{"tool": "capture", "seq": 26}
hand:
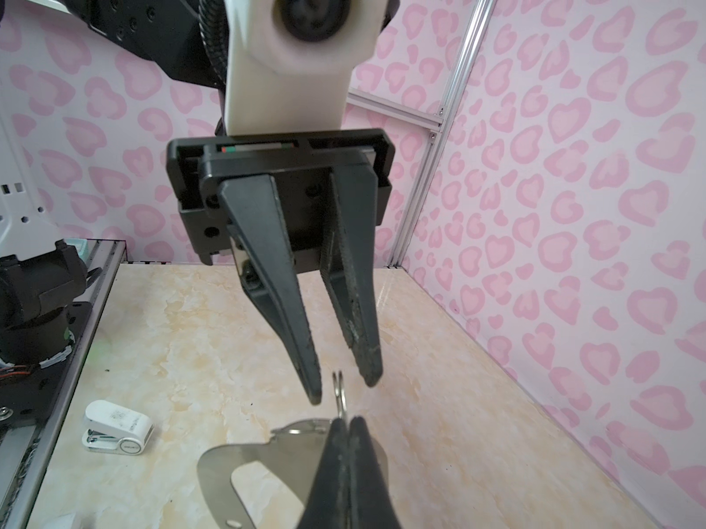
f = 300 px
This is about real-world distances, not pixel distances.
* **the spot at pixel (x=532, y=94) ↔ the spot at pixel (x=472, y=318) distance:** 47.9 centimeters
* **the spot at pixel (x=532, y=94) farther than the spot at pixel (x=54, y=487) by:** 35.6 centimeters
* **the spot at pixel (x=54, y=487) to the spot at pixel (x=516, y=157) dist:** 85.9 centimeters
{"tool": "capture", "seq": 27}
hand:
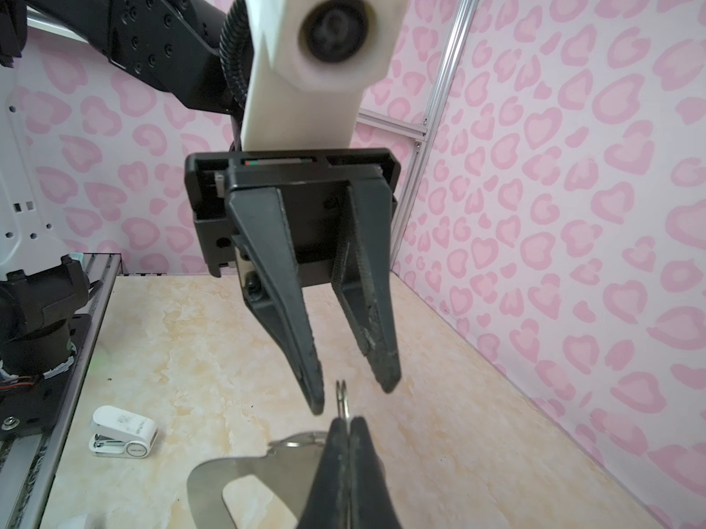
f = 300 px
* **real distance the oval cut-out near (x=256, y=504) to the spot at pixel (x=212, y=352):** 23.5 centimeters
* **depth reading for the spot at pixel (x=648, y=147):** 48.0 centimeters
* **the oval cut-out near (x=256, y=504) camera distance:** 32.0 centimeters
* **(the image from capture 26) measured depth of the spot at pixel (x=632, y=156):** 49.1 centimeters
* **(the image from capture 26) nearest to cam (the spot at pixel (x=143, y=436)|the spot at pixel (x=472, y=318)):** the spot at pixel (x=143, y=436)
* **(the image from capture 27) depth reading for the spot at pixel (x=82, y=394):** 37.2 centimeters
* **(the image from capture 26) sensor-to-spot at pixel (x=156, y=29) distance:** 16.0 centimeters
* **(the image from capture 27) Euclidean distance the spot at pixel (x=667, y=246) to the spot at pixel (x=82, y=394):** 84.6 centimeters
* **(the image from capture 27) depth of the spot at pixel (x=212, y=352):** 48.5 centimeters
